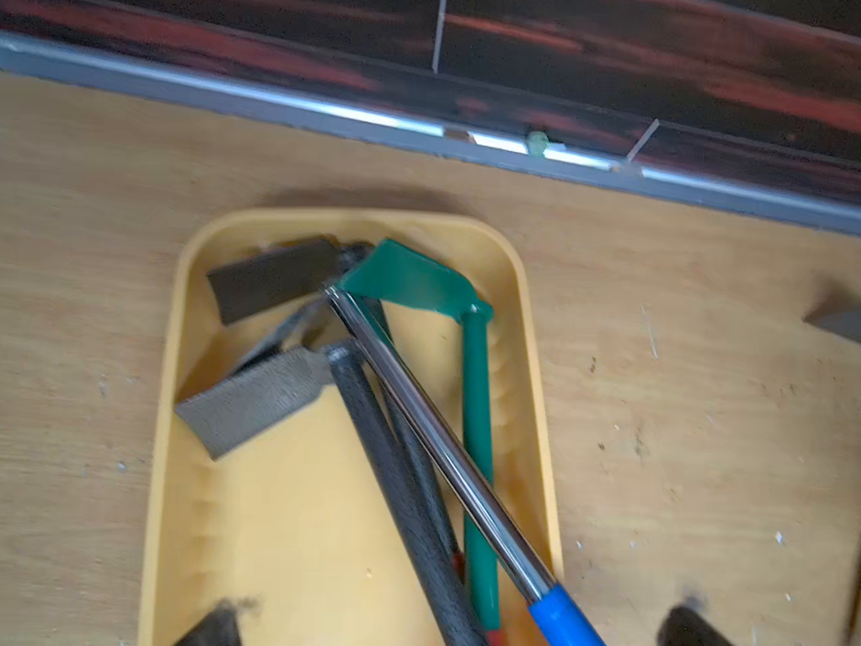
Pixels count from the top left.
**In the wrist camera image, does the box at (162, 525) need to be moved right or left to be at the blue grip at (584, 637)?**
right

**With respect to the box at (162, 525), does the blue grip at (584, 637) appear down or up in the frame?**
down

